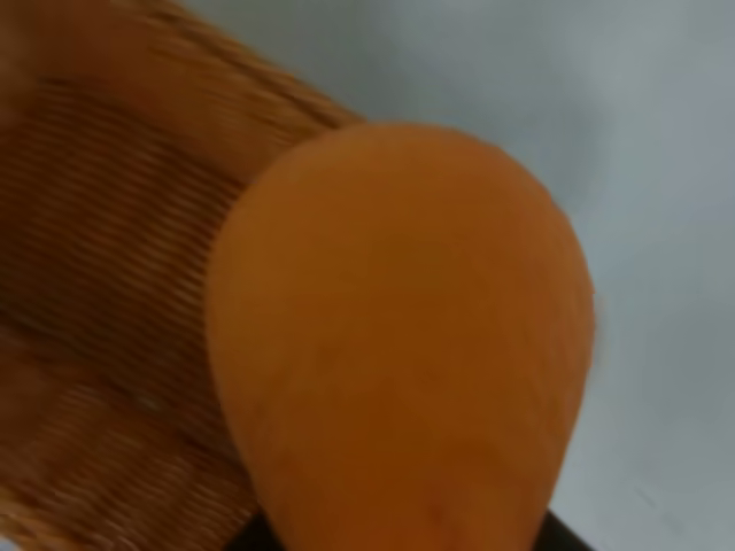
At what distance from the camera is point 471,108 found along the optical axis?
0.343 metres

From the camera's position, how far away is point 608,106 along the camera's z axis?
34.4 centimetres

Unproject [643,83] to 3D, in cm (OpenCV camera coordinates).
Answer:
(13.4, -9.4, 34.5)

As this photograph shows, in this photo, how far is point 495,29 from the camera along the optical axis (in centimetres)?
34.4

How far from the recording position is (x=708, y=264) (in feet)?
1.128

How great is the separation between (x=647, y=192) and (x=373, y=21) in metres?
0.157

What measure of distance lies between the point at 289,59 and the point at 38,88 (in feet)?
0.394

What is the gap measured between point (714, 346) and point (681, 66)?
0.138 m

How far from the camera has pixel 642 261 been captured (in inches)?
13.51

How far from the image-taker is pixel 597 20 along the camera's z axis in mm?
345

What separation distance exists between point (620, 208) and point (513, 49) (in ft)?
0.306

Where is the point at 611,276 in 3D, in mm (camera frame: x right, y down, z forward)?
(118, 0, 343)

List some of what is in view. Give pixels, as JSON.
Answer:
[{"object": "orange", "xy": [402, 367]}]

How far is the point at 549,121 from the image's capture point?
1.126 ft

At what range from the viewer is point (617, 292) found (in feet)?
1.124
